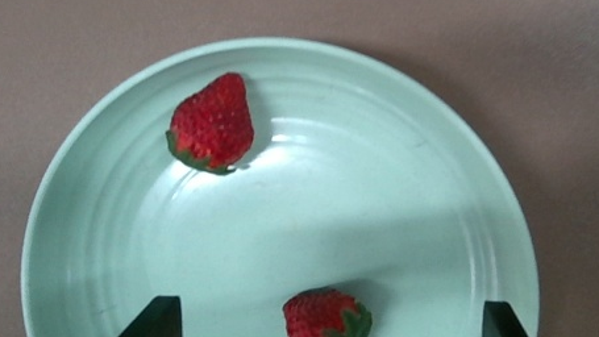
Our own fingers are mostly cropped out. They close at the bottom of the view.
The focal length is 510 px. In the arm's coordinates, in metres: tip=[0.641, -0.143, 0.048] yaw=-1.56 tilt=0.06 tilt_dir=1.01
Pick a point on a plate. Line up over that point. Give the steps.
Plate: at (466, 198)
Going straight down, the gripper lands at: (344, 285)
Offset right in the image ≈ 0.047 m
Offset up in the image ≈ 0.035 m
Image right, in the arm's axes = (cos(yaw), sin(yaw)) = (cos(-1.56), sin(-1.56)) = (0.011, -1.000)
Image up, in the arm's axes = (-sin(yaw), cos(yaw)) = (1.000, 0.011)
Move = offset right × image right + offset up × image up = 0.047 × (0.011, -1.000) + 0.035 × (1.000, 0.011) = (0.036, -0.047) m
New position = tip + move = (0.641, -0.143) + (0.036, -0.047) = (0.677, -0.190) m
Length of the move = √(0.036² + (-0.047)²) = 0.059 m
Lined up before the move (within 0.02 m)? 0.059 ≥ 0.02, so no
